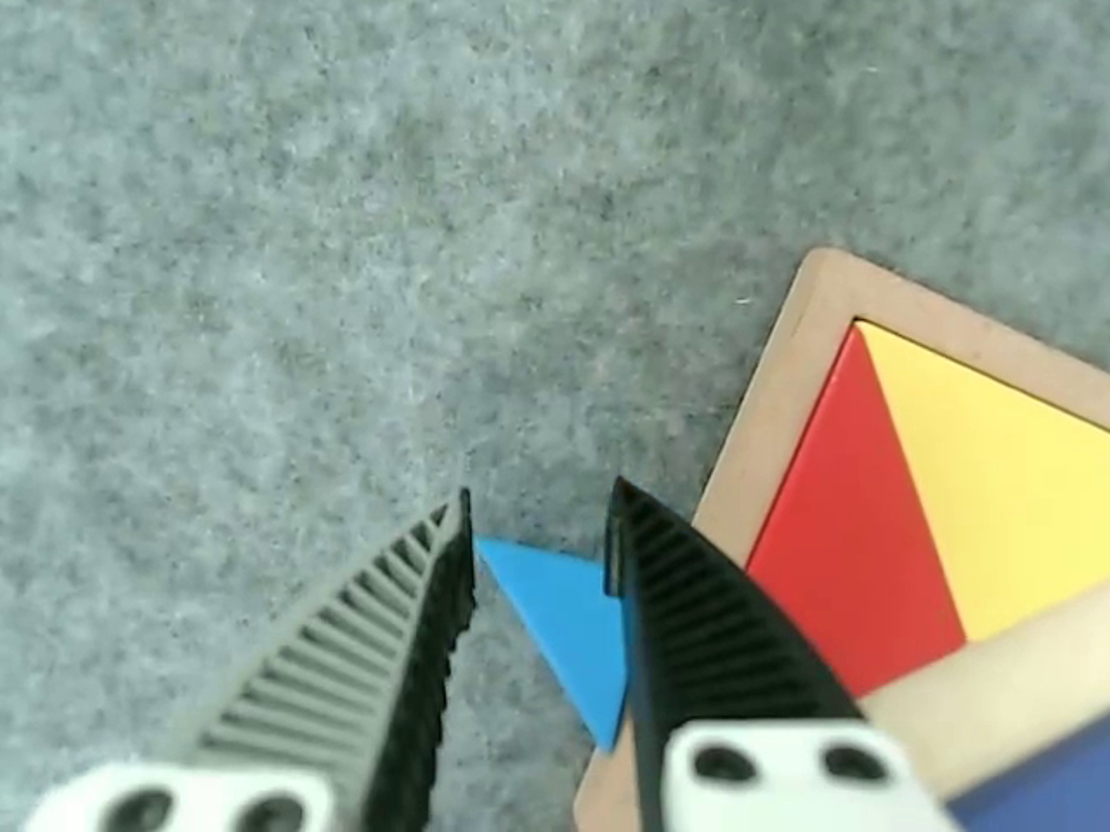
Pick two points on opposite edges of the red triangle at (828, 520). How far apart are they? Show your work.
True size: about 3.2 cm
Opposite edges: (756, 545), (915, 492)
Apparent size = sqrt((915 - 756)^2 + (545 - 492)^2) = 168 px
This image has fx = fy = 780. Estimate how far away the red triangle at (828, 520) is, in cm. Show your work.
Distance = focal length * true size / apparent size = 780 * 3.2 / 168 = 14.9 cm
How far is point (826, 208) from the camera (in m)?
0.153
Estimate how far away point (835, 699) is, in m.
0.083
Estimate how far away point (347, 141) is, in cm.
14.1
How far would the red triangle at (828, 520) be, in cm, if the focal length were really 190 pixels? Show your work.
Distance = focal length * true size / apparent size = 190 * 3.2 / 168 = 3.6 cm
